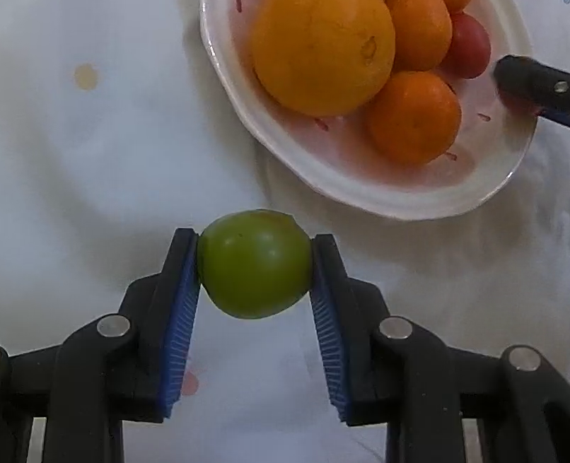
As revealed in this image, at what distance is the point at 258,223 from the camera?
11.3cm

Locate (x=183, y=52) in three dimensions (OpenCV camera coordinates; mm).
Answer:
(-42, -73, 165)

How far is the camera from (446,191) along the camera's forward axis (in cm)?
19.5

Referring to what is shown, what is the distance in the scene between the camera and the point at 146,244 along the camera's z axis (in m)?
0.158

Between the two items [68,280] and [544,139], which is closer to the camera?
[68,280]

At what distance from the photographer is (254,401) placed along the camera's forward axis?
0.172m

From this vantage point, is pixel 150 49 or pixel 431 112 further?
pixel 431 112

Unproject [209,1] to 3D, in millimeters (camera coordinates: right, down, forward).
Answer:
(-31, -95, 162)

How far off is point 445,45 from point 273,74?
94 millimetres

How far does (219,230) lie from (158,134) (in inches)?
2.61

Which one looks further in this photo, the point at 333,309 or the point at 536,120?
the point at 536,120

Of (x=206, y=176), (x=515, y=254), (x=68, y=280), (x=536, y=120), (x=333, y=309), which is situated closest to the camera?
(x=333, y=309)

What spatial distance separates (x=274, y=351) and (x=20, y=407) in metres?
0.120

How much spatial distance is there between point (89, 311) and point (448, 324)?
0.167 m

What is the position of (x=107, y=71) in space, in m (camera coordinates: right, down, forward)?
(-0.068, -0.059, 0.148)

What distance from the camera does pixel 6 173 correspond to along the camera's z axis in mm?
132

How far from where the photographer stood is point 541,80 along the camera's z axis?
0.163m

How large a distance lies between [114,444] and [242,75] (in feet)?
0.481

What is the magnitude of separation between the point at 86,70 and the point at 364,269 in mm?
144

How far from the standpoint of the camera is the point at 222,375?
169 millimetres

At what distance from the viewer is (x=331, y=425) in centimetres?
18.1

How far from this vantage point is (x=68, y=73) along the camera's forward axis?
139mm

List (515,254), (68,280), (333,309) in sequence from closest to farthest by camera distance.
(333,309) < (68,280) < (515,254)
